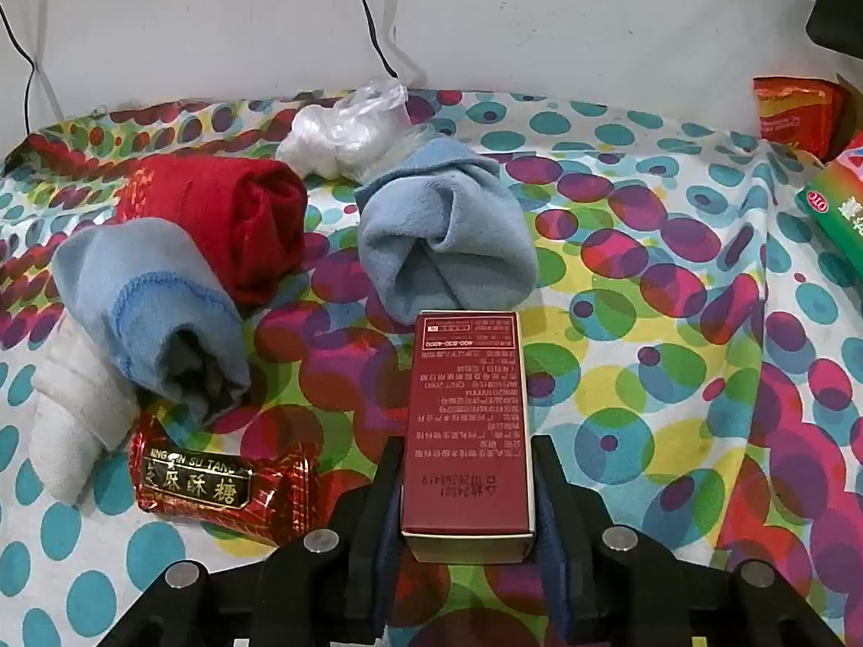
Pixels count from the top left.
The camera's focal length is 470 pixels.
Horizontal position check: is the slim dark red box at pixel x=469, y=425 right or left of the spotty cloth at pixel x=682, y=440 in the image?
Left
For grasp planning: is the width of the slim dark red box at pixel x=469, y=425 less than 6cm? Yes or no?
Yes
